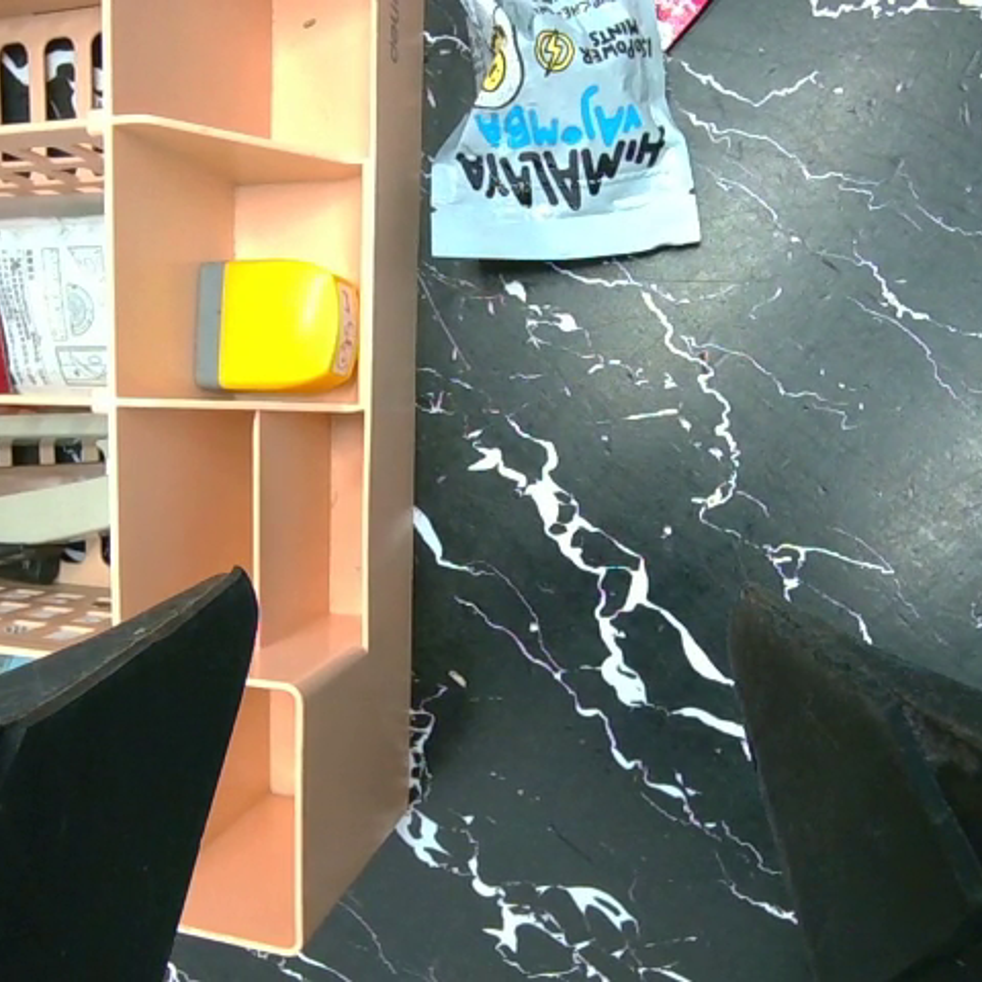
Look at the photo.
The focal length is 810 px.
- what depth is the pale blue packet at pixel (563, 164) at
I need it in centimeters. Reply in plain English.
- Relative to the camera, the pale blue packet at pixel (563, 164) sits at a depth of 26.5 centimetres.
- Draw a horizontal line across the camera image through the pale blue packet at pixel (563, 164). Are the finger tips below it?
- Yes.
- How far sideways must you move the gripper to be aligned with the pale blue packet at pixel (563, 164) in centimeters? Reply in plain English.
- Measured sideways from the fingers, the position of the pale blue packet at pixel (563, 164) is 2.3 centimetres right.
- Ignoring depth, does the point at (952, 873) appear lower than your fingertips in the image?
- Yes.
